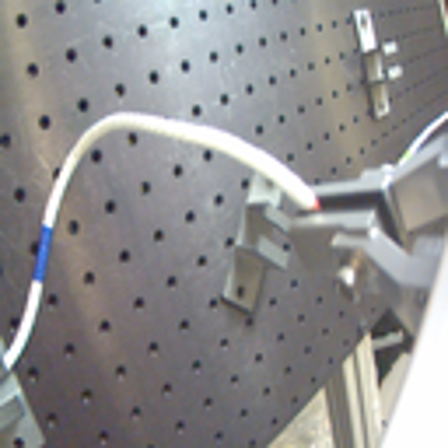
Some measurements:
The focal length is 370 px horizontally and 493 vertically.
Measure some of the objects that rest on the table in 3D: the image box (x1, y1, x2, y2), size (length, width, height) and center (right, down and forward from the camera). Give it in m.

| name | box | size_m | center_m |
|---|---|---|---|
| gray metal bracket | [224, 175, 290, 312] | [0.075, 0.032, 0.029] | [0.027, 0.011, 0.266] |

